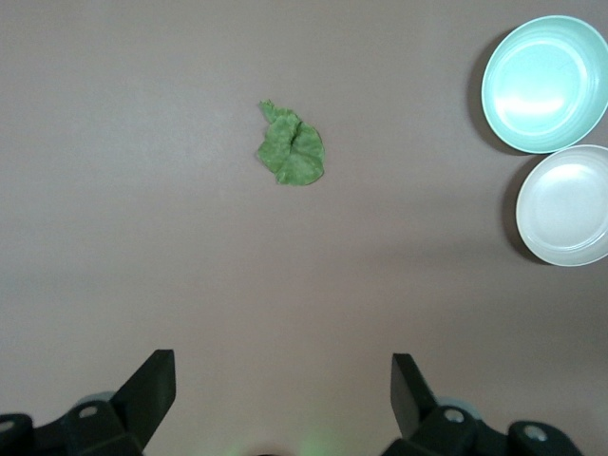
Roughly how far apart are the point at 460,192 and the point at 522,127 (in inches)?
5.39

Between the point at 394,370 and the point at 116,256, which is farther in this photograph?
the point at 116,256

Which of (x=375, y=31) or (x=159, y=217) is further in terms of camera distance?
(x=159, y=217)

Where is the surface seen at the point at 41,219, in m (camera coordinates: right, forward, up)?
(-0.455, 0.625, 0.021)

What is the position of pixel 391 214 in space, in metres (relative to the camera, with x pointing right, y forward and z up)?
(0.143, 0.620, 0.030)

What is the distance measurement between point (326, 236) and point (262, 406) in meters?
0.346

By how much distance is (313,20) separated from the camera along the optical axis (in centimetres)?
56.4

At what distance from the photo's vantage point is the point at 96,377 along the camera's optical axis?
0.680 meters

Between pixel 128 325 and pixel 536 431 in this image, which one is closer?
pixel 536 431

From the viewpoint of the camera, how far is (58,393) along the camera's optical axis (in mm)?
687

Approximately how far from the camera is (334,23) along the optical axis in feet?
1.853

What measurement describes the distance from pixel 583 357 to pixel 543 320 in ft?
0.354

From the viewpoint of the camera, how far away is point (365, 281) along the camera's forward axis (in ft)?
2.105

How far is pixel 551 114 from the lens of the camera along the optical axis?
1.909 feet

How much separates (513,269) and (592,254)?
123 millimetres

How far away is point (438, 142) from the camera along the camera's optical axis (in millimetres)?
597

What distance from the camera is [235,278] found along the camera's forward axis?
0.643 m
